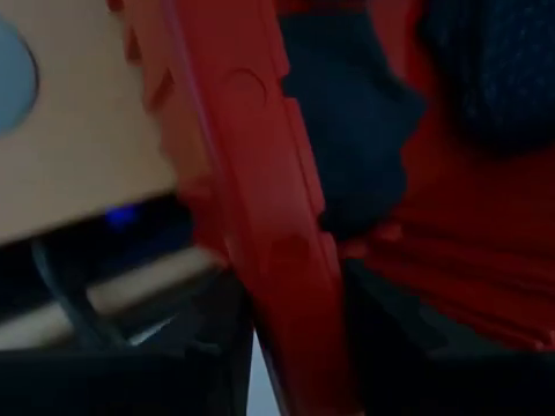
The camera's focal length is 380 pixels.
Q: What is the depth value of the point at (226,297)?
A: Close to 78mm.
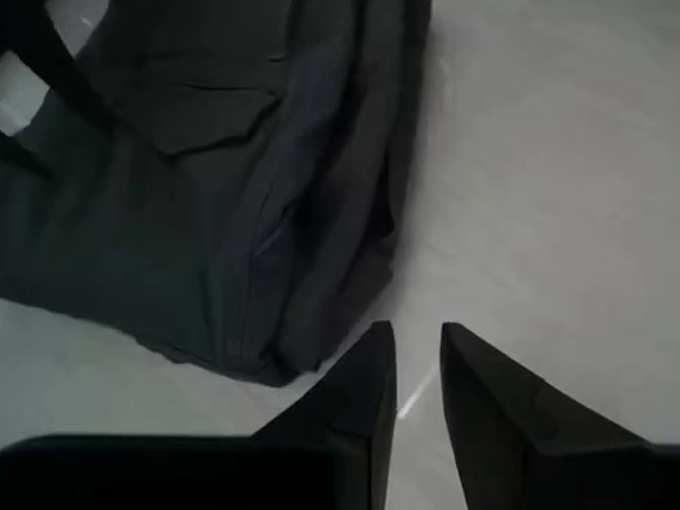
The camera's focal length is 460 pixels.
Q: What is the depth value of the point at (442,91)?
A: Close to 278mm.
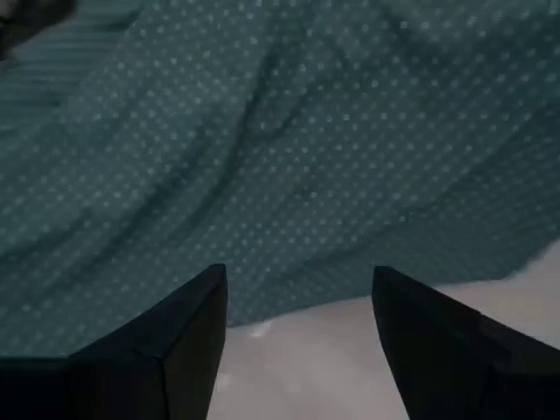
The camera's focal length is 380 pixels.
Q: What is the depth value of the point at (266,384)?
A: Close to 341mm.
